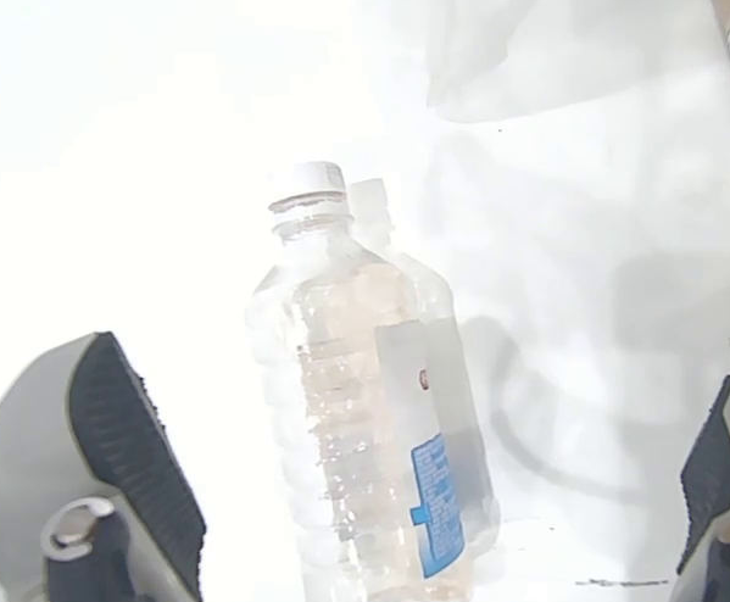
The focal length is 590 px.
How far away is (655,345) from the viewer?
0.648ft

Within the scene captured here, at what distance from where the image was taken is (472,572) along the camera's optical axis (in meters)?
0.223

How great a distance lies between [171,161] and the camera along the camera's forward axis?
10.39 inches

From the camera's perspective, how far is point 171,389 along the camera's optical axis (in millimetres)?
272

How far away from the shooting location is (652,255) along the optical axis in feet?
0.643

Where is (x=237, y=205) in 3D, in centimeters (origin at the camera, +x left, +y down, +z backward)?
(5.3, -3.9, -25.4)

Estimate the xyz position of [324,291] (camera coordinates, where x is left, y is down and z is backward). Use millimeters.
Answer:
(12, -3, -187)

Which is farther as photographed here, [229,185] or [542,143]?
[229,185]

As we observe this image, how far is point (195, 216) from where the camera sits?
0.857ft

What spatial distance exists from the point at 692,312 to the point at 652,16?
10.1 cm

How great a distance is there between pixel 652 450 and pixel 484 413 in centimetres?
6.3

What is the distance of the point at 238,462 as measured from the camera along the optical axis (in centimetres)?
26.2

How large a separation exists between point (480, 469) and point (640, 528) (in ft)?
0.210

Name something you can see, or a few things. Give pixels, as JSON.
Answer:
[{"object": "clear plastic water bottle", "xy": [368, 421]}]

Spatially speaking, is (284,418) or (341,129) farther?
(341,129)

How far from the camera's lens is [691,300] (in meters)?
0.192

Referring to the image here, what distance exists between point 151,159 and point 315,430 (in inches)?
5.98
